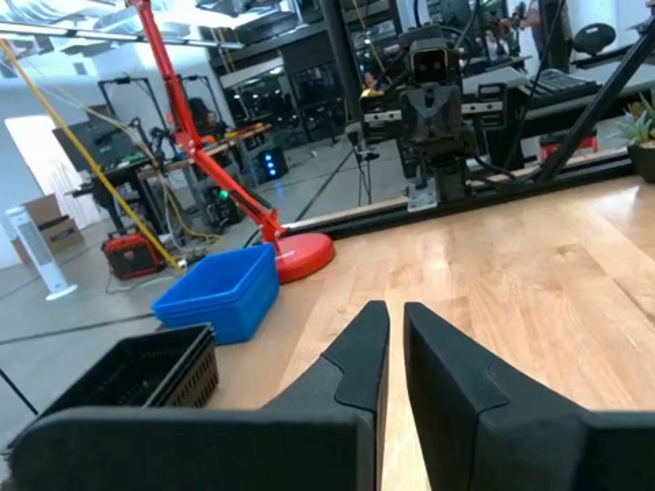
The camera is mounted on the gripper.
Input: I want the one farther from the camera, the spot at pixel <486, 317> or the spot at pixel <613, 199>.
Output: the spot at pixel <613, 199>
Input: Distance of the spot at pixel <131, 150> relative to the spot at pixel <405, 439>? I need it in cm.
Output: 434.5 cm
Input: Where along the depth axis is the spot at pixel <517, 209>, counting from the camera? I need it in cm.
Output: 66.5 cm
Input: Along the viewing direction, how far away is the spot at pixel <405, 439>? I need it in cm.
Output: 31.4 cm
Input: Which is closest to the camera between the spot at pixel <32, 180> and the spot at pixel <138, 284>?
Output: the spot at pixel <138, 284>
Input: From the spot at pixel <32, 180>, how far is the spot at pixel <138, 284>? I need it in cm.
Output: 237.4 cm
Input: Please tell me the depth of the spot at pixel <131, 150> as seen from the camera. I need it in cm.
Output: 412.2 cm
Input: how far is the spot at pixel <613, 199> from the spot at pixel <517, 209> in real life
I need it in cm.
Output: 12.9 cm
